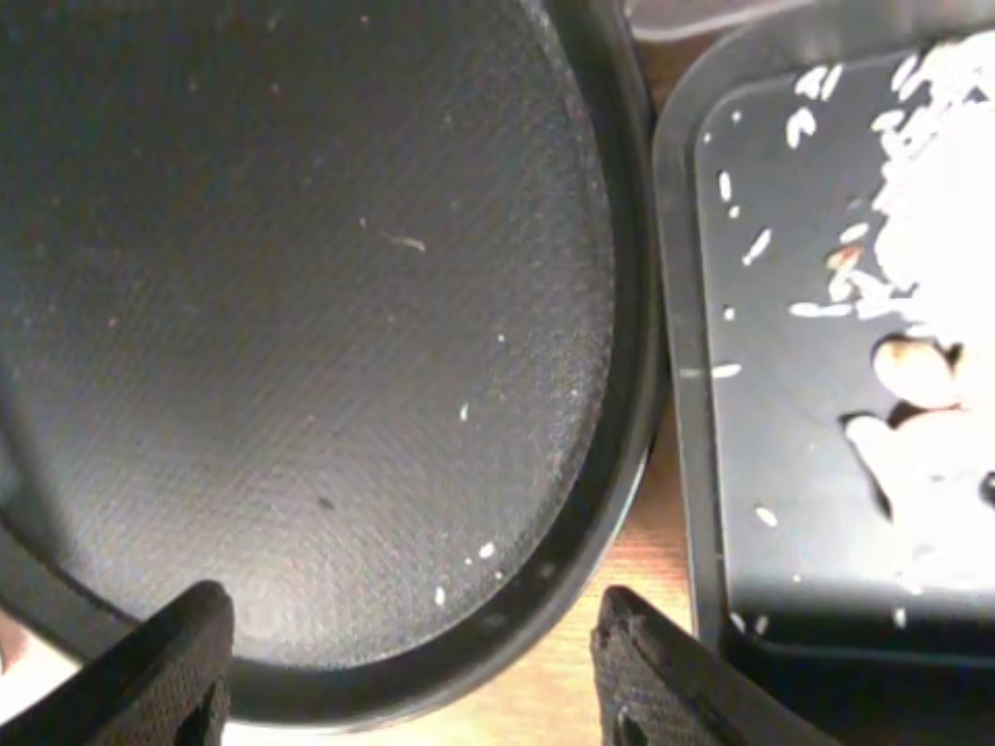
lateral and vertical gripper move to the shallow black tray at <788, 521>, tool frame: 111 millimetres right, then 50 millimetres down
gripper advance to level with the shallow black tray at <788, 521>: 89 millimetres
